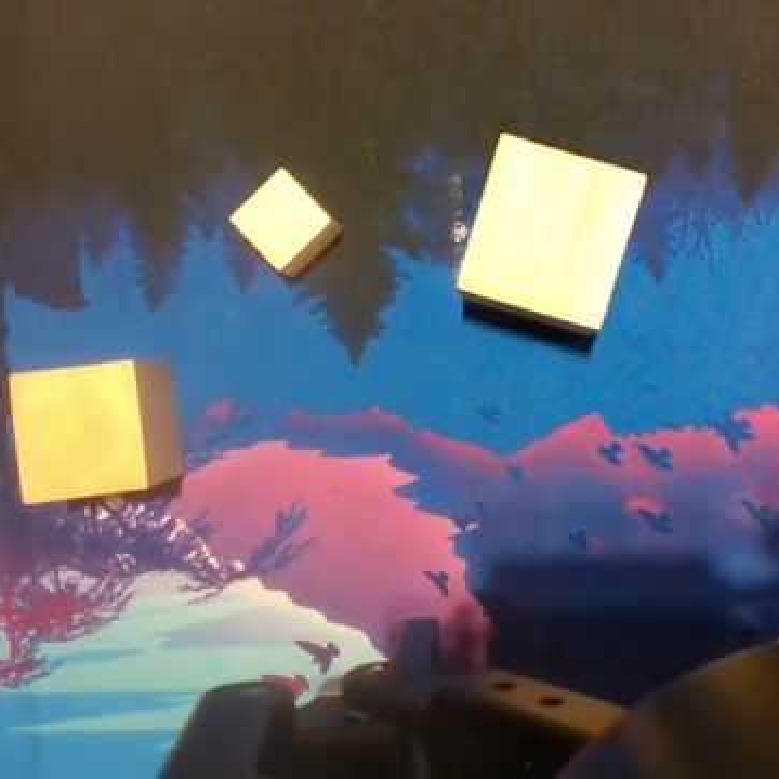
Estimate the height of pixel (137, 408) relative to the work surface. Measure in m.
0.046 metres

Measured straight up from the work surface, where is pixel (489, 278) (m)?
0.058 metres

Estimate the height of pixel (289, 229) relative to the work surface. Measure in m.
0.031 metres

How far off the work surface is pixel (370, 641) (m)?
0.000 metres

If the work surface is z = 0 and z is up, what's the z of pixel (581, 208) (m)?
0.059 metres

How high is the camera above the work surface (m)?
0.425 metres

